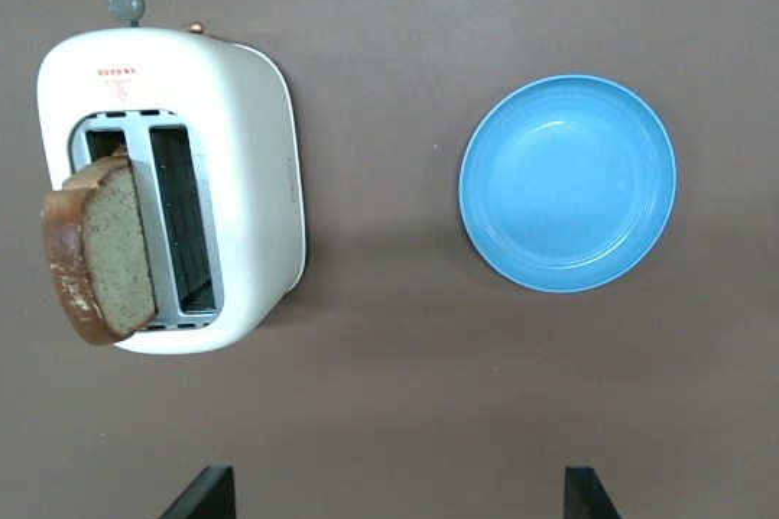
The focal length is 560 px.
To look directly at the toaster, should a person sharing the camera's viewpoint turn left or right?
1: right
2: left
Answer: 2
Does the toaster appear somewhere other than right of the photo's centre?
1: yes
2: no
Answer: 1
